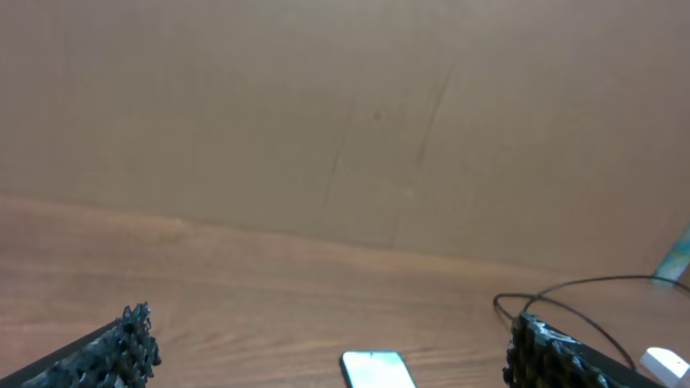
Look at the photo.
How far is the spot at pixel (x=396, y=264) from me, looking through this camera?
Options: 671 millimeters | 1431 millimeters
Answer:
671 millimeters
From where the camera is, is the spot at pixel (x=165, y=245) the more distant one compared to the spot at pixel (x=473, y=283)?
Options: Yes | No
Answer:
No
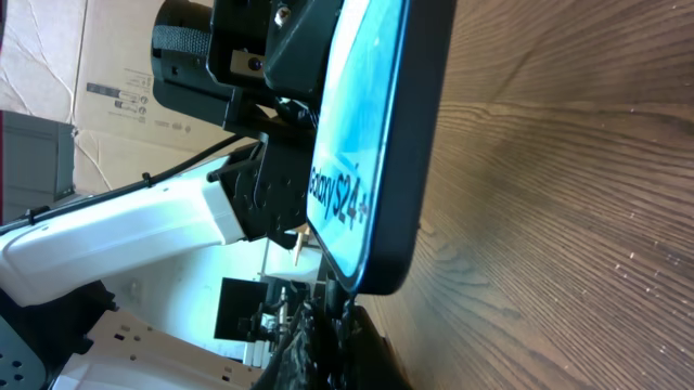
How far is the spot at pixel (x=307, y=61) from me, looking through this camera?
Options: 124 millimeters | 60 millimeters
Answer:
124 millimeters
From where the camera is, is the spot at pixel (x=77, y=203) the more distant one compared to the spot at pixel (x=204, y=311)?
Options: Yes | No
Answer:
No
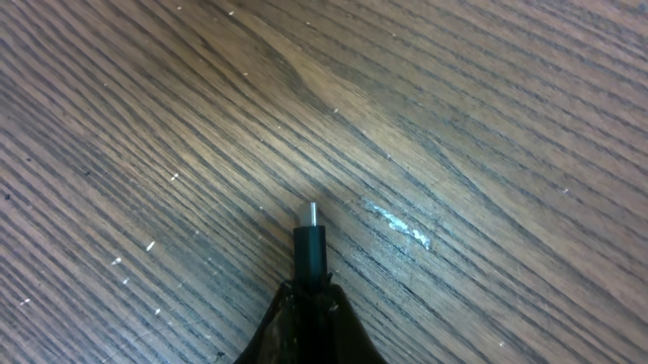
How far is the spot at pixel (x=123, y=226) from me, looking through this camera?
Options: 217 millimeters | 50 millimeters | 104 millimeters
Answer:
104 millimeters
